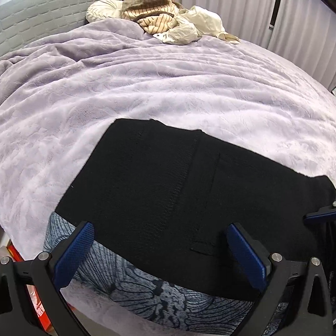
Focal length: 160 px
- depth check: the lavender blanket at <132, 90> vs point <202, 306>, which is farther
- The lavender blanket at <132, 90> is the farther one.
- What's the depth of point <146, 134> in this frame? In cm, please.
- 17.2 cm, roughly.
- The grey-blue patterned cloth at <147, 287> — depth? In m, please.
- Estimated at 0.091 m.
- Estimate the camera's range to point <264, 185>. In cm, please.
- Its depth is about 14.8 cm.
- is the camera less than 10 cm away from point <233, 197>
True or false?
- false
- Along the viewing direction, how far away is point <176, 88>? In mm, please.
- About 261 mm from the camera.
